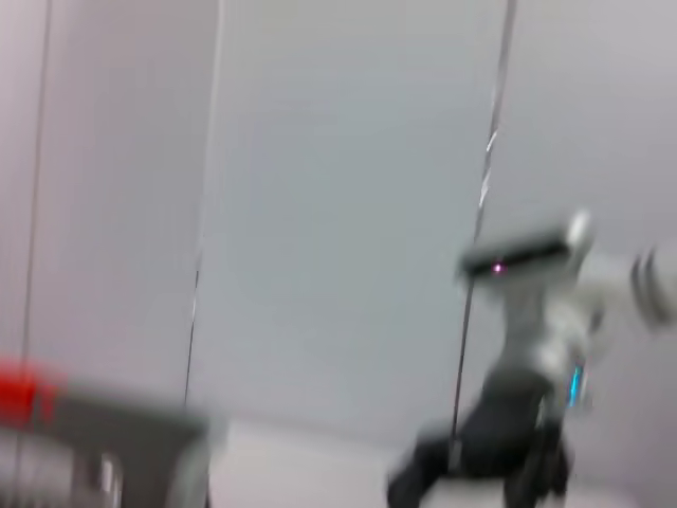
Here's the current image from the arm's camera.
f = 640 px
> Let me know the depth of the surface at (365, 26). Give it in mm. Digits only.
838
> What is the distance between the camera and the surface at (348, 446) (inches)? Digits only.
32.4
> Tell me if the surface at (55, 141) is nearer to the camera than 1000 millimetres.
yes
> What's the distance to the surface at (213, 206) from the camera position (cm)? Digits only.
92.1
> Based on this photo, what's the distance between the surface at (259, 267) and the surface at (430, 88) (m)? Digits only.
0.334
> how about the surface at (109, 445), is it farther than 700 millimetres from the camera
no
